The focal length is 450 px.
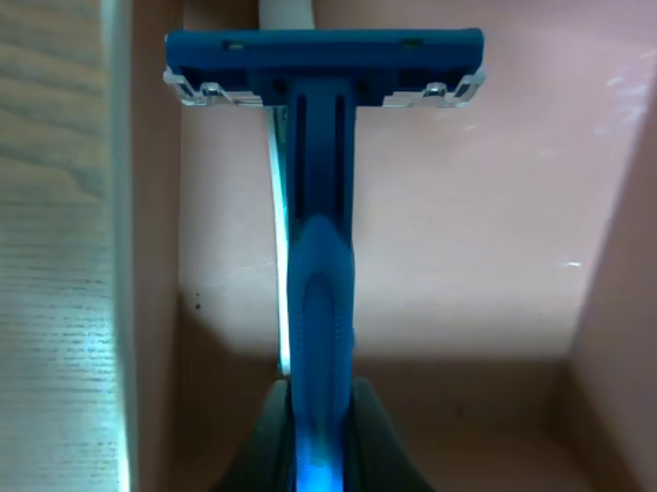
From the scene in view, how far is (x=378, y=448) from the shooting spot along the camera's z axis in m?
0.064

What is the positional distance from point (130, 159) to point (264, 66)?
0.331ft

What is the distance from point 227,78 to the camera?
72 mm

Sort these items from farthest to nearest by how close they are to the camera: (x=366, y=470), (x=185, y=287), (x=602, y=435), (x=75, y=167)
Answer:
(x=602, y=435) > (x=185, y=287) > (x=75, y=167) > (x=366, y=470)

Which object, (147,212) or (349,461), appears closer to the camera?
(349,461)

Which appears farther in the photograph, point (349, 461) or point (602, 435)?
point (602, 435)

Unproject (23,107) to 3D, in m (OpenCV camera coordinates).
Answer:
(-0.101, -0.046, 0.141)

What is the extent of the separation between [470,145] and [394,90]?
0.360ft

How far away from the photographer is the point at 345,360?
0.072 metres

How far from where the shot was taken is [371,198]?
17.6cm

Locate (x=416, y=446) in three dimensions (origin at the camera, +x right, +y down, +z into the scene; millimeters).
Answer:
(41, 94, 210)

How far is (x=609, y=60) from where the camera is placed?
0.576ft

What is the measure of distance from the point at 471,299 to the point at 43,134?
0.180m

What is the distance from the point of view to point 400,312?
7.69 inches

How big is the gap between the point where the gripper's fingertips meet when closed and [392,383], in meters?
0.120

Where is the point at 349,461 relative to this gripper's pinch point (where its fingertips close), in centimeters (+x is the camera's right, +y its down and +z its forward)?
(0.8, -0.3, -3.2)

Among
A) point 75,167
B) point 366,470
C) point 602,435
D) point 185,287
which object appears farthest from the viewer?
point 602,435

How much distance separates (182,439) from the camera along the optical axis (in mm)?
192

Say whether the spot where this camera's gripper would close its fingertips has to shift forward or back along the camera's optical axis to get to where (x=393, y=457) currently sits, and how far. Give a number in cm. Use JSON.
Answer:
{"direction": "back", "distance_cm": 3.3}

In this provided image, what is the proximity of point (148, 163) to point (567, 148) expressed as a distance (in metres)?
0.164

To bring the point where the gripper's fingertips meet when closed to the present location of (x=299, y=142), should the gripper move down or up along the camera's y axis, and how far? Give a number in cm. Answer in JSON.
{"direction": "up", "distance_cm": 5.0}

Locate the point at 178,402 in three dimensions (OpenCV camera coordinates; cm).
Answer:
(-6.5, 6.7, 18.8)

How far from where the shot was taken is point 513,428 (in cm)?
22.8

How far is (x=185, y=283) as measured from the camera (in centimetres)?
17.2

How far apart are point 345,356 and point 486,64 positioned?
0.457 feet

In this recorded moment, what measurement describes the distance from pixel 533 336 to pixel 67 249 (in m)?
0.205

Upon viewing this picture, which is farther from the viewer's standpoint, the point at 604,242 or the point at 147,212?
the point at 604,242
